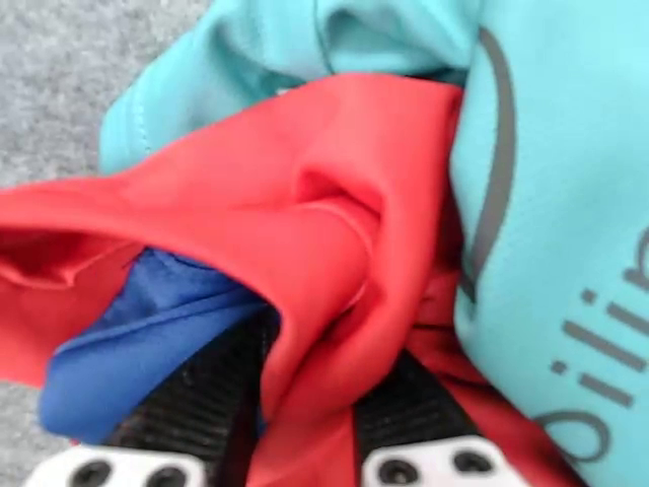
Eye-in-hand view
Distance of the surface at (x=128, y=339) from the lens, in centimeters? approximately 10.8 centimeters
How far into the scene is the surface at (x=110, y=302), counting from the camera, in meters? approximately 0.118 meters
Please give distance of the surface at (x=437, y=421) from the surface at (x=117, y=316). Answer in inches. approximately 3.2 inches
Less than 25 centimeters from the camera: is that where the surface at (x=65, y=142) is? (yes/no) yes
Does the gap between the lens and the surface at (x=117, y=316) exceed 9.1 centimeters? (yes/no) yes
